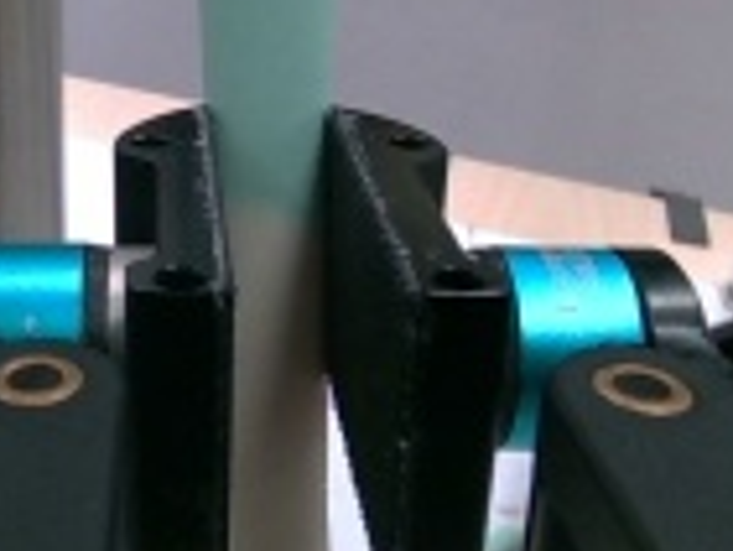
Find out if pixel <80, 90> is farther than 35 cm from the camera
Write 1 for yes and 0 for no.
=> 1
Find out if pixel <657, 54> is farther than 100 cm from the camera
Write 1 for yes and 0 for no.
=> 1
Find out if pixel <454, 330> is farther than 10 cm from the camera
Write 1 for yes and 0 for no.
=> 0
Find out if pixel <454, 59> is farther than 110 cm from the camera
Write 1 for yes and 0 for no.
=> 1
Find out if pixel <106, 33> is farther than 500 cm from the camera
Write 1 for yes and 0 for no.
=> 0
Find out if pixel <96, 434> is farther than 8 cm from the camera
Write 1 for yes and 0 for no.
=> 0
